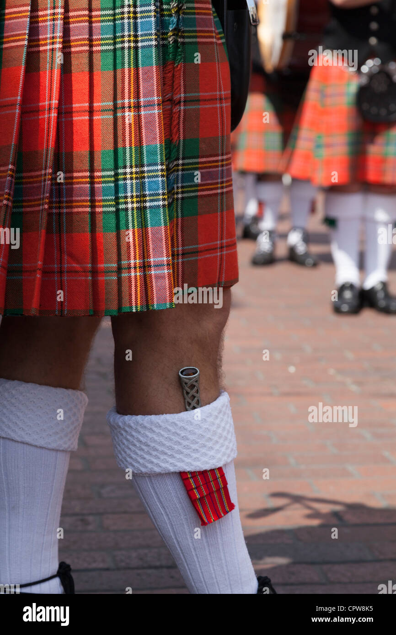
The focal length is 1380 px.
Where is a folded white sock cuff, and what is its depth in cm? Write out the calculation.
Position in the image: (174, 439)
Edge pixels: (114, 445), (234, 435)
Span in pixels = sqrt((234 - 114)**2 + (445 - 435)**2) = 120 px
Real span ~ 13.3 cm
Depth = focal length * real span / span in pixels = 1380 * 13.3 / 120 = 152.9 cm
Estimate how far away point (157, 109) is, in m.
1.439
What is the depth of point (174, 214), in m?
1.476
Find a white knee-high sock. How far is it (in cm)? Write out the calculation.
Position in the image: (172, 499)
Edge pixels: (157, 415), (227, 592)
Span in pixels = sqrt((227 - 157)**2 + (592 - 415)**2) = 190 px
Real span ~ 21.1 cm
Depth = focal length * real span / span in pixels = 1380 * 21.1 / 190 = 153.3 cm
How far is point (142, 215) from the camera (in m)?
1.450
